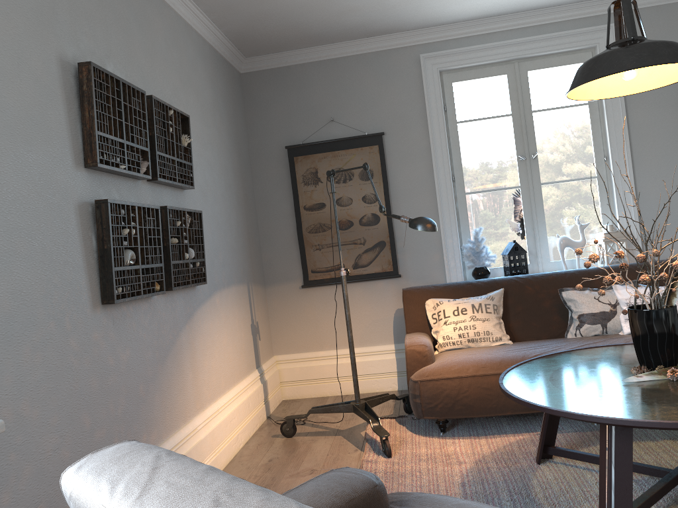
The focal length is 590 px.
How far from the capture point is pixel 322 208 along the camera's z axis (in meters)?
4.63

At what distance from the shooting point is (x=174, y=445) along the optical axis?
108 inches

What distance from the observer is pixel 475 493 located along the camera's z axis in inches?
98.4

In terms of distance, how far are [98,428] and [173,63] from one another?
209 cm

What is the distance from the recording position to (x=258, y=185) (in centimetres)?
473

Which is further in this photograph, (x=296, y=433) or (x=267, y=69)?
(x=267, y=69)

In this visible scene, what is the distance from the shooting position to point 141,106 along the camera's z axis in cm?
270

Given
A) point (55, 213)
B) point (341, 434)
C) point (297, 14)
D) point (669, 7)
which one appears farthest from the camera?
point (669, 7)

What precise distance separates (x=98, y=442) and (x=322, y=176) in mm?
2860

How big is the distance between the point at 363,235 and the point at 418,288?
0.77m

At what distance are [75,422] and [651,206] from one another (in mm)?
4059

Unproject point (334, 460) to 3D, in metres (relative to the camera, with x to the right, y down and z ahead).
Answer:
(-0.02, 1.15, 3.20)

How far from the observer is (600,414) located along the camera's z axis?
195cm

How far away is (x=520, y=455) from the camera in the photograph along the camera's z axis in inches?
115

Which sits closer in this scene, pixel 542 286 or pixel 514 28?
pixel 542 286

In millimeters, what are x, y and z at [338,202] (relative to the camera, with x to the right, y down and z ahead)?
(-3, -378, 4606)

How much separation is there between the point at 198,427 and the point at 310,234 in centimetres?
197

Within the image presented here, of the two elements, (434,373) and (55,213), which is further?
(434,373)

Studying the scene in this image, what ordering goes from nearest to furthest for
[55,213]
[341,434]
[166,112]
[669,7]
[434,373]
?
[55,213] → [166,112] → [434,373] → [341,434] → [669,7]

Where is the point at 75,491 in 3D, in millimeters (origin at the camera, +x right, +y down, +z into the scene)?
(-467, 429, 1042)

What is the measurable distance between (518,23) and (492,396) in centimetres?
284

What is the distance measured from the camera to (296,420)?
4.07 metres

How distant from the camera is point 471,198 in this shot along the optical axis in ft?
14.9
